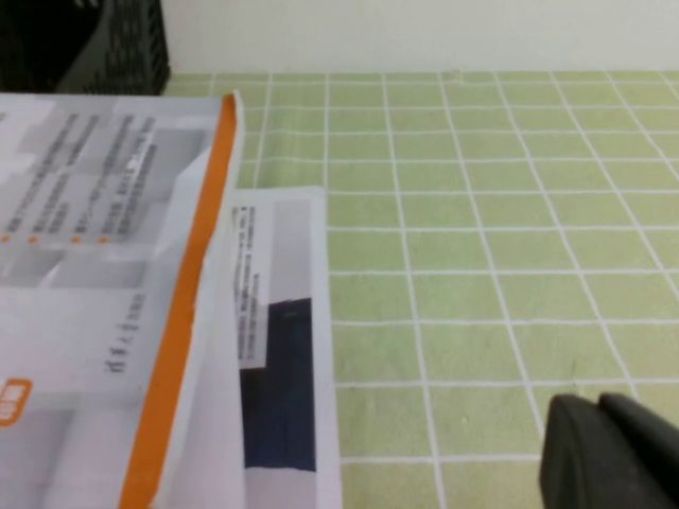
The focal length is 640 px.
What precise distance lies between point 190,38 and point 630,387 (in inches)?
15.82

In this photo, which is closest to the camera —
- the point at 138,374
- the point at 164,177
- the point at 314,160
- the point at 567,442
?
the point at 567,442

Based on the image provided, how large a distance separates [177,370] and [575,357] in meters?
0.213

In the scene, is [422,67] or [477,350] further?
[422,67]

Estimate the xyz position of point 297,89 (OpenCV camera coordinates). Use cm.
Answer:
(-2.6, -13.6, 50.6)

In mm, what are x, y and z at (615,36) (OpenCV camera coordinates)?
(228, -181, 519)

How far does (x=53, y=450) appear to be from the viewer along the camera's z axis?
0.145 m

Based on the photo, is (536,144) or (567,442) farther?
(536,144)

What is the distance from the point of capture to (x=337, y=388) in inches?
11.32

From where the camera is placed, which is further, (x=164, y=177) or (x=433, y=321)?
(x=433, y=321)

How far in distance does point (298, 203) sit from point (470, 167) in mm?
162

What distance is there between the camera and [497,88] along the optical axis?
1.666ft

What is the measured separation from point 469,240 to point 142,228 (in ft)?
0.709

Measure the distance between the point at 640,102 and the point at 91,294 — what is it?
0.455m

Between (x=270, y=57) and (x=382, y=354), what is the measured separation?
310 mm

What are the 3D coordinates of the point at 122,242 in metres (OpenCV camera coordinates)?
(-0.064, -0.006, 0.198)

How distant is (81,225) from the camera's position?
0.203 meters

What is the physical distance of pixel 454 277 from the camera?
345 mm

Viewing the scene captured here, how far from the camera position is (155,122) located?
250 mm

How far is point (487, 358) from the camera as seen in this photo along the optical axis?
0.995ft

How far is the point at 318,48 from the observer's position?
1.695 ft

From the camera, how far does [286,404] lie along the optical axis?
22.5cm

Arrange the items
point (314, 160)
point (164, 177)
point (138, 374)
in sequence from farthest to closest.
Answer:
point (314, 160) > point (164, 177) > point (138, 374)
